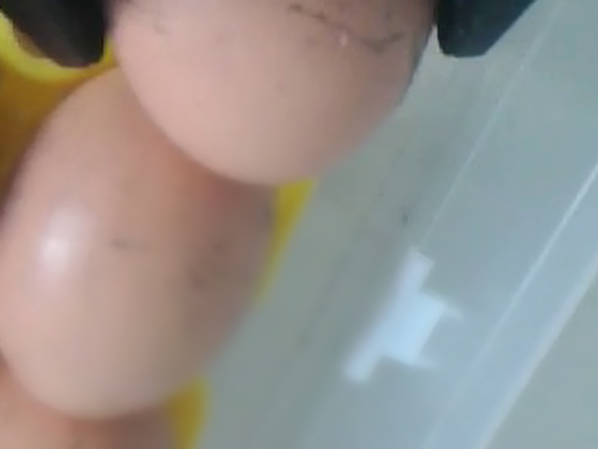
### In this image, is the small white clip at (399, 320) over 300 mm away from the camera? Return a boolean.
False

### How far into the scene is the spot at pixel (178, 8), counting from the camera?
The camera is separated from the spot at pixel (178, 8) by 96 mm.

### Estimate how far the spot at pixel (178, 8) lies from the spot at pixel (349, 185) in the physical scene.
Measured point to point, the spot at pixel (349, 185) and the spot at pixel (178, 8) are 112 mm apart.

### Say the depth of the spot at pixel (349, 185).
The scene depth at the spot at pixel (349, 185) is 205 mm.

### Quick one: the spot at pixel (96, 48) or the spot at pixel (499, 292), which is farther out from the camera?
As for the spot at pixel (499, 292) and the spot at pixel (96, 48), the farther away is the spot at pixel (499, 292).

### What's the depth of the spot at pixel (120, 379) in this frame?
The spot at pixel (120, 379) is at a depth of 134 mm.

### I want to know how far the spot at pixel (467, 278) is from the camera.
The camera sees the spot at pixel (467, 278) at a depth of 217 mm.

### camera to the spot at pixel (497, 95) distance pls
The spot at pixel (497, 95) lies at roughly 201 mm from the camera.

